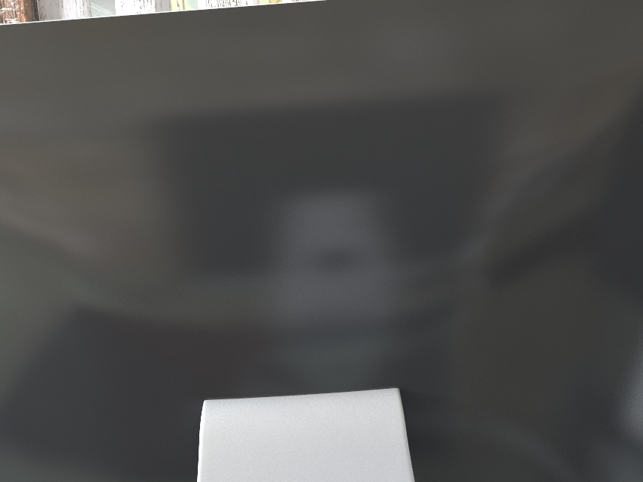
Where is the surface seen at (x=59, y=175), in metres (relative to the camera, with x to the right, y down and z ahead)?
(-0.13, -0.03, 0.33)

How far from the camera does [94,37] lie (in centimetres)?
32

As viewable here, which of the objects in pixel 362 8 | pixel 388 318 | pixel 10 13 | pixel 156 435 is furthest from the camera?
pixel 10 13

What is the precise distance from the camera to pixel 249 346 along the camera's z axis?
0.35 metres

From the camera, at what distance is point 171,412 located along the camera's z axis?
37cm

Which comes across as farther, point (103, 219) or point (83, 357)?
point (83, 357)

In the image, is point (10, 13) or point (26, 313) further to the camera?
point (10, 13)

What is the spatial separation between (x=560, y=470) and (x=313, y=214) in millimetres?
210

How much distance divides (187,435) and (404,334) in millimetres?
133

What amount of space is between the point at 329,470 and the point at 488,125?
0.19m

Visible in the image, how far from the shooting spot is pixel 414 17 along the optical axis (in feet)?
1.04

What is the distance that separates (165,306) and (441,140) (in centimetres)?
16

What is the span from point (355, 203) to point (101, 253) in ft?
0.43

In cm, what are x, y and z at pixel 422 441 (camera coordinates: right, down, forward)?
(6, 11, 37)

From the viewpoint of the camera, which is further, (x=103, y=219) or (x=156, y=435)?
(x=156, y=435)

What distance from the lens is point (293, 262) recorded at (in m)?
0.34

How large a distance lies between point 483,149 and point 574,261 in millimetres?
78

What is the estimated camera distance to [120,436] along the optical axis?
38 centimetres

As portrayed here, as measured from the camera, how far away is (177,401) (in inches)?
14.4

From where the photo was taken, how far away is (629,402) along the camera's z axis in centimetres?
38

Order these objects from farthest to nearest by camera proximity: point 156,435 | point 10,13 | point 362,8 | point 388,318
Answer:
point 10,13
point 156,435
point 388,318
point 362,8

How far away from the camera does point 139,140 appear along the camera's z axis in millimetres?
327

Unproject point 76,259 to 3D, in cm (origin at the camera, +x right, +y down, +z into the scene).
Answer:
(-12, 1, 34)
